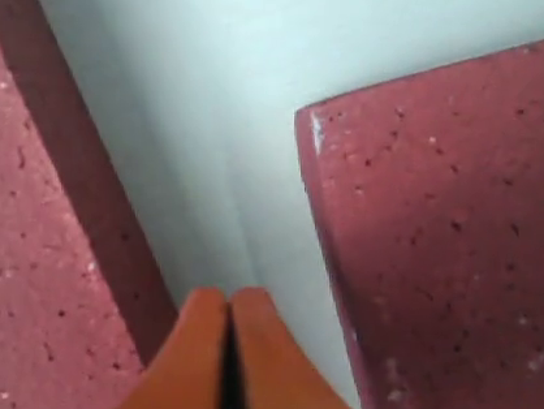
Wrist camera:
[INFO] estimated depth of the point at (x=527, y=103) (cm): 12.9
[INFO] closest to lens, the point at (x=349, y=85) or the point at (x=445, y=172): point at (x=445, y=172)
[INFO] the point at (x=499, y=57) or the point at (x=178, y=50) farther away: point at (x=178, y=50)
[INFO] viewer distance to the point at (x=176, y=47) (cm): 17.4
